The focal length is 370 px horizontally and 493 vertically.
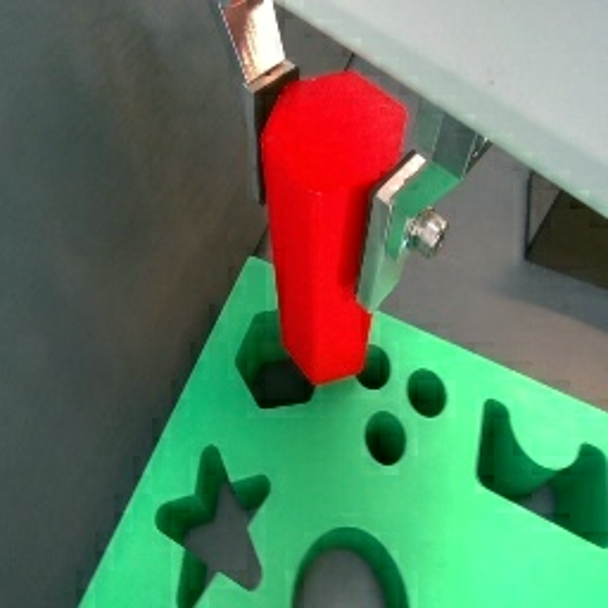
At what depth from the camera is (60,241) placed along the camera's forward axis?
0.684 feet

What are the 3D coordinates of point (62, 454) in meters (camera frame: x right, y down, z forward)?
(-0.127, 0.060, 0.200)

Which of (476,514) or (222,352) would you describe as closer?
(476,514)

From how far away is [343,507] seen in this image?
0.592ft

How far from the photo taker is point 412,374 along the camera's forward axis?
21.2 cm

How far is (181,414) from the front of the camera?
7.98 inches

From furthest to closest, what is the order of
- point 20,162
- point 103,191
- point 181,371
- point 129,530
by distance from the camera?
point 181,371
point 103,191
point 20,162
point 129,530

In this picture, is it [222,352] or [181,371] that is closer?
[222,352]

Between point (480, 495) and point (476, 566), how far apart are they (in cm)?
2.5

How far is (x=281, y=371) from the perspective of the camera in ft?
0.866

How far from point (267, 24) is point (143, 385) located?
17.7cm

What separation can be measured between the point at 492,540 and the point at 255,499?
12.0 cm

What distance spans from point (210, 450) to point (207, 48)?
231 mm

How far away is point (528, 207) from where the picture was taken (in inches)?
12.89

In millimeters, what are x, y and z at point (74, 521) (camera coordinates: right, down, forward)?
(-121, 88, 201)

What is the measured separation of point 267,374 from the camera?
26.3cm

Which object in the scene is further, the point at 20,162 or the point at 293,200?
the point at 20,162

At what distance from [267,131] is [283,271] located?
4.2 cm

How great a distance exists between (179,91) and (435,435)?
24.5cm

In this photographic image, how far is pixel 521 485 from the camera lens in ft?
0.684

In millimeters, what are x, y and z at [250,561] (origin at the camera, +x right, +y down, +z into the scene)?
(-27, 111, 214)

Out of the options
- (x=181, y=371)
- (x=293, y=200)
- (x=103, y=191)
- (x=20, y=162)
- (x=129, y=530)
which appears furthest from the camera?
(x=181, y=371)

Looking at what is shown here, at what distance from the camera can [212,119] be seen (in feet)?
0.948
